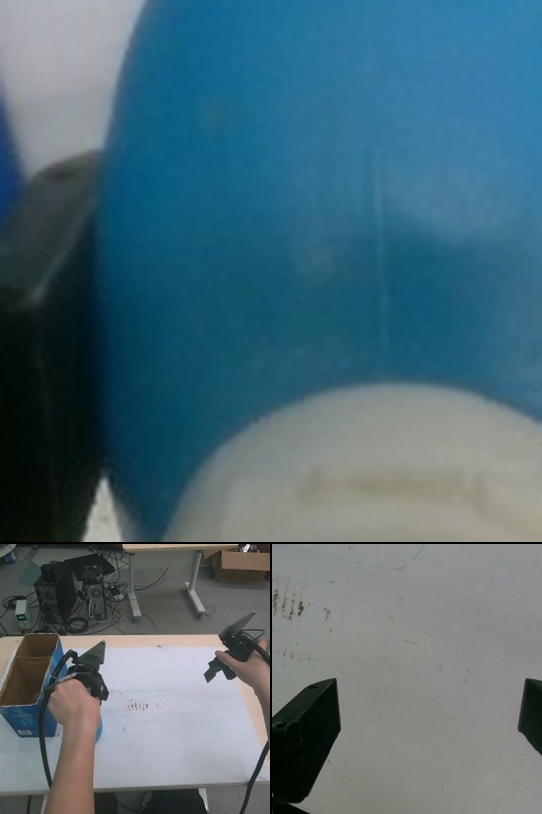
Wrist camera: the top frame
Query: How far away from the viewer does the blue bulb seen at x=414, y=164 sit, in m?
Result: 0.074 m from the camera.
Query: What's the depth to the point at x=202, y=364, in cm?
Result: Around 7.6 cm.
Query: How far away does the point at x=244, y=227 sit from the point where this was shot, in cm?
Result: Maybe 7.7 cm.
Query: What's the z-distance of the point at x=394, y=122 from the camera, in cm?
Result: 7.5 cm, roughly.
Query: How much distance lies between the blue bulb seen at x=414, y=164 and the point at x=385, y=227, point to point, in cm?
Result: roughly 0.6 cm
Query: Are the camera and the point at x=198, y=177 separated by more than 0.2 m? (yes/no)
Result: No
